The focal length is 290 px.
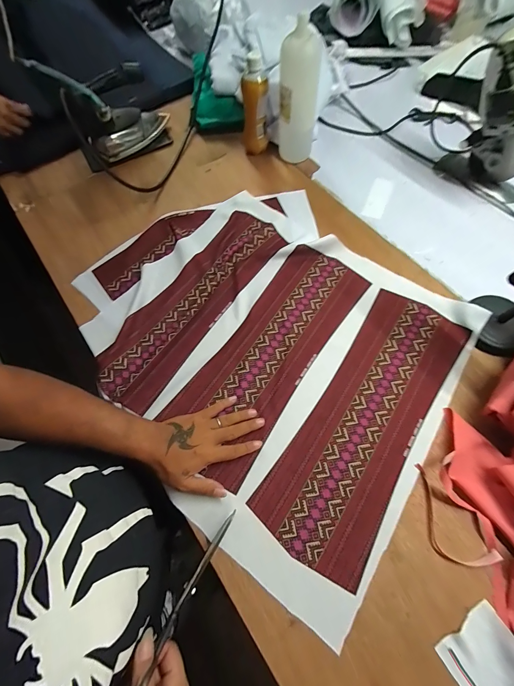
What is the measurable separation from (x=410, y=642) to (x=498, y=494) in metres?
0.22

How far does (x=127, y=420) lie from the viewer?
39.6 cm

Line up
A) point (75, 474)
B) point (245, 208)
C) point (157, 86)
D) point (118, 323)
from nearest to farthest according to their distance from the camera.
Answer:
point (75, 474)
point (118, 323)
point (245, 208)
point (157, 86)

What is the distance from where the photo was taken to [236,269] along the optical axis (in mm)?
580

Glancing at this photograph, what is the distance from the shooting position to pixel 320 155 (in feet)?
2.50

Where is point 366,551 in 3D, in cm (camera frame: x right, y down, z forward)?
(14.8, 28.1, 39.4)

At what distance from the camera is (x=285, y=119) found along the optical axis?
2.102 ft

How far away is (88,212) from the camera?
649mm

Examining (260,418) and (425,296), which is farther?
(425,296)

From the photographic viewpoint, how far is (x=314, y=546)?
0.40m

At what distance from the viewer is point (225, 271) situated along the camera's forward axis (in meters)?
0.58

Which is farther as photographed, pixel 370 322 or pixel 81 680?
pixel 370 322

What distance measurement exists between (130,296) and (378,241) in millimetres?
519

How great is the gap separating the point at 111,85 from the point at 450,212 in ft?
2.65

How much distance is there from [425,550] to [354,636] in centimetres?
13.8

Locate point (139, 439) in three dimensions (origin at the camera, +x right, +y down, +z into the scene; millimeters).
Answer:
(-159, 131, 396)

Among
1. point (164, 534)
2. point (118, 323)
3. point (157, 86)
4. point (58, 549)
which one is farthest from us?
point (157, 86)

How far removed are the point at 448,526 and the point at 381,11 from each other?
1.27 meters

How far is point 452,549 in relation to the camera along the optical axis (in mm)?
389

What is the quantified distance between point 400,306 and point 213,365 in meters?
0.36

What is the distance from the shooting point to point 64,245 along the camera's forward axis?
0.63 meters

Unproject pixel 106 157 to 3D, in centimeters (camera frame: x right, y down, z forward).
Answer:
(-37.2, -45.7, 71.9)

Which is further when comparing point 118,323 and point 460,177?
point 460,177
